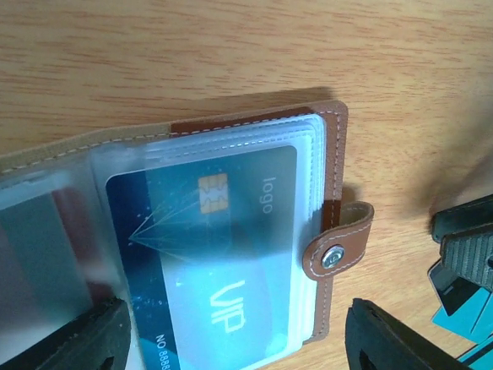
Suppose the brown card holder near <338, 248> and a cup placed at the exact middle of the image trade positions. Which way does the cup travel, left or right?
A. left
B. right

B

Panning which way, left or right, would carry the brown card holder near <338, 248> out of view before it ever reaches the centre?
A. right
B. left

B

